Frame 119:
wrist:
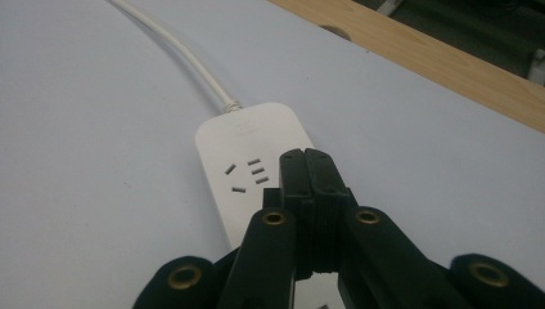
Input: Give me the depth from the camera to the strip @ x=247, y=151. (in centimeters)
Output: Estimated at 16.7 cm.
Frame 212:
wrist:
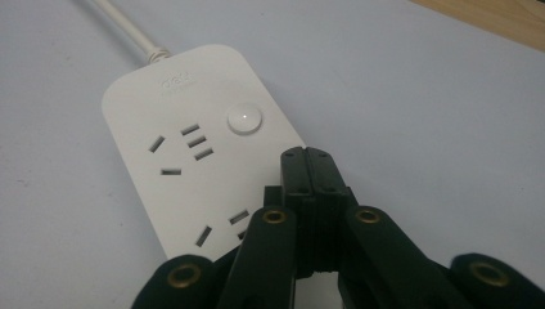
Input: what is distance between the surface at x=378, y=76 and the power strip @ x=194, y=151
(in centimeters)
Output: Close to 12.9 cm.
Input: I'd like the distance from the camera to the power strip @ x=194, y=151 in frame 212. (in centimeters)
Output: Estimated at 11.2 cm.
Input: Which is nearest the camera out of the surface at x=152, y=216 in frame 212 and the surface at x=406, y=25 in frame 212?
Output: The surface at x=152, y=216 in frame 212, by the look of it.
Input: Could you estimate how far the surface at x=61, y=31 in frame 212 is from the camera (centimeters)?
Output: About 16.6 cm.
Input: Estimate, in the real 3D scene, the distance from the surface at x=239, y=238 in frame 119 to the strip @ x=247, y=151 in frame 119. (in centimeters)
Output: I'd say 5.1 cm.
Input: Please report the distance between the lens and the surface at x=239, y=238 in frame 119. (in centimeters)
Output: It's roughly 14.2 cm from the lens.
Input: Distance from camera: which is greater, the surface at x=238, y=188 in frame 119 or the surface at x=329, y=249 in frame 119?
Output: The more distant is the surface at x=238, y=188 in frame 119.
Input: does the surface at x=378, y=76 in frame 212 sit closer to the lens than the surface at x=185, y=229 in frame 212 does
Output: No.
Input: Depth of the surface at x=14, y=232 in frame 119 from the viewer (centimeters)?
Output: Depth: 16.3 cm.
